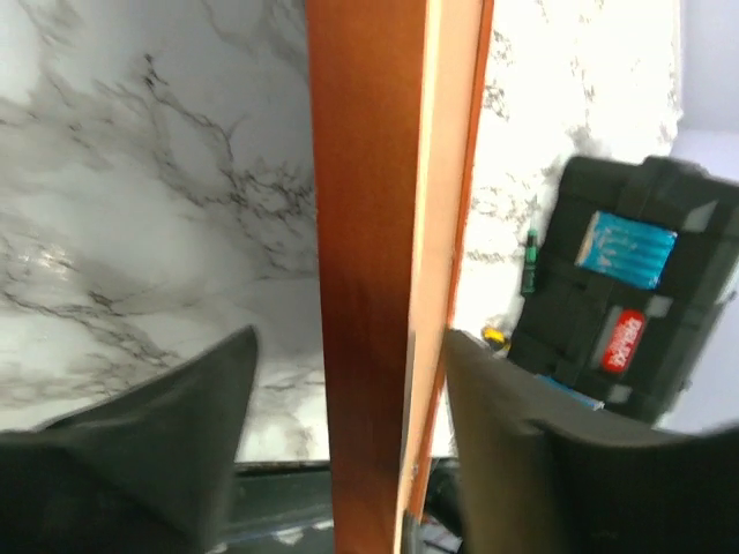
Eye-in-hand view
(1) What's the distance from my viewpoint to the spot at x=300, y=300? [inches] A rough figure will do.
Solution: 13 in
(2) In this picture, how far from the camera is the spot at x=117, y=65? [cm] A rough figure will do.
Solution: 20 cm
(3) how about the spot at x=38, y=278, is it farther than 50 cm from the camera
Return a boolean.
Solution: false
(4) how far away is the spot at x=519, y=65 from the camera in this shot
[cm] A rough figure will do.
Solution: 42 cm
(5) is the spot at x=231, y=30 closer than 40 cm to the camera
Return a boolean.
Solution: true
